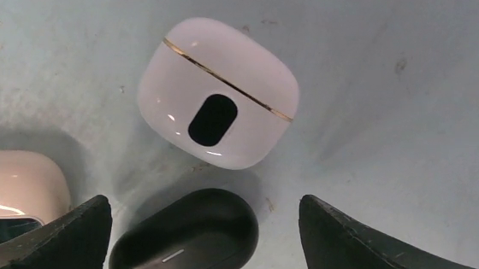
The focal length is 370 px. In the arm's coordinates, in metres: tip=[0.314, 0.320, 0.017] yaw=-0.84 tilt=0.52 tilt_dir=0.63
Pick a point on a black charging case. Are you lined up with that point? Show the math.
Black charging case: at (192, 243)
Going straight down, the gripper lands at: (203, 203)
Error right in the image ≈ -0.005 m
Error up in the image ≈ -0.012 m
Image right, in the arm's axes = (cos(yaw), sin(yaw)) = (cos(-0.84), sin(-0.84)) = (0.667, -0.745)
Image up, in the arm's axes = (-sin(yaw), cos(yaw)) = (0.745, 0.667)
Move = error right · image right + error up · image up = -0.005 · (0.667, -0.745) + (-0.012) · (0.745, 0.667) = (-0.012, -0.004) m
New position = tip + move = (0.314, 0.320) + (-0.012, -0.004) = (0.302, 0.316) m
Distance to move = √((-0.012)² + (-0.004)²) = 0.013 m
Lined up (within 0.02 m)? 0.013 < 0.02, so yes
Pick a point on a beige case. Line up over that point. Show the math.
Beige case: at (3, 184)
Going straight down, the gripper lands at: (203, 203)
Error right in the image ≈ -0.071 m
Error up in the image ≈ 0.017 m
Image right, in the arm's axes = (cos(yaw), sin(yaw)) = (cos(-0.84), sin(-0.84)) = (0.667, -0.745)
Image up, in the arm's axes = (-sin(yaw), cos(yaw)) = (0.745, 0.667)
Move = error right · image right + error up · image up = -0.071 · (0.667, -0.745) + 0.017 · (0.745, 0.667) = (-0.035, 0.064) m
New position = tip + move = (0.314, 0.320) + (-0.035, 0.064) = (0.279, 0.384) m
Distance to move = √((-0.035)² + 0.064²) = 0.073 m
Lined up to begin with (within 0.02 m)? 0.073 ≥ 0.02, so no
